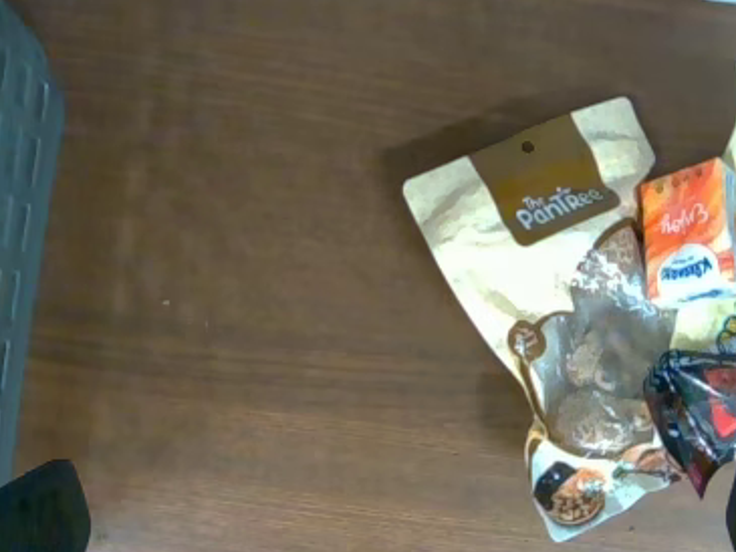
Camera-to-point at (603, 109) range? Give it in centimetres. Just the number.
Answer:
38.6
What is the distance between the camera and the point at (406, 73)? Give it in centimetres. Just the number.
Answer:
40.8
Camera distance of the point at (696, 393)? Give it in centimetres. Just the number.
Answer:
34.2
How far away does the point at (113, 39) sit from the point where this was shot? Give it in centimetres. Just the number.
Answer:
41.5
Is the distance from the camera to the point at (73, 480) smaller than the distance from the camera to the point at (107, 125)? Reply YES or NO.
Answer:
YES.
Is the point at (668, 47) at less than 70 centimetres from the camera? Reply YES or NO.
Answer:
YES.
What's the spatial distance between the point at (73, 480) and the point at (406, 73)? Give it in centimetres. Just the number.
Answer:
35.4
